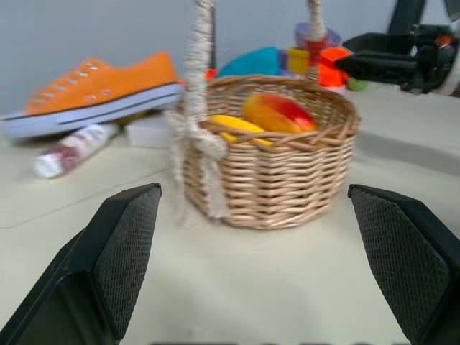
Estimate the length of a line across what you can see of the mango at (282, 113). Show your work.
Actual span ~ 8.0 cm
Edges: (242, 109), (311, 116)
Span in the image = sqrt((311 - 242)**2 + (116 - 109)**2) = 69 px
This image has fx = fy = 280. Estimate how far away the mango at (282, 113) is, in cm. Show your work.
Distance from the camera = focal length * actual span / span in the image = 280 * 8.0 / 69 = 32.5 cm
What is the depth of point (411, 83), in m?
0.294
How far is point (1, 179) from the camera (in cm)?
35.5
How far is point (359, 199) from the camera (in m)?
0.096
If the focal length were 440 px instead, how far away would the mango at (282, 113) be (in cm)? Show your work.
Distance from the camera = focal length * actual span / span in the image = 440 * 8.0 / 69 = 51.0 cm
